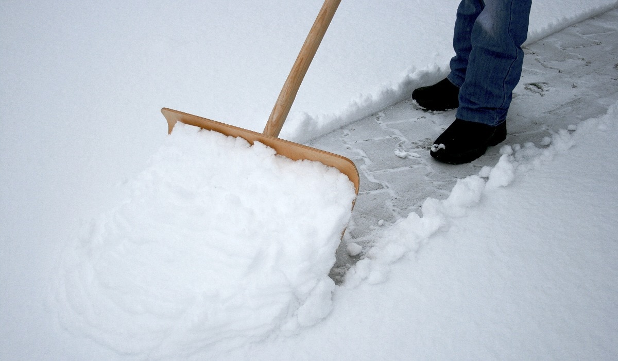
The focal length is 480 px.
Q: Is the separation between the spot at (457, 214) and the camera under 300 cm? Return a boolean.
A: true
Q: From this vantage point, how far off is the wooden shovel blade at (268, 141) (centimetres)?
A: 121 cm
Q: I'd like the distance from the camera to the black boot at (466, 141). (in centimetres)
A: 150 cm
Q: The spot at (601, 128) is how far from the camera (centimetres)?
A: 156 cm
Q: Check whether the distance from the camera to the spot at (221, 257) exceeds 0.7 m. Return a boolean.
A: true
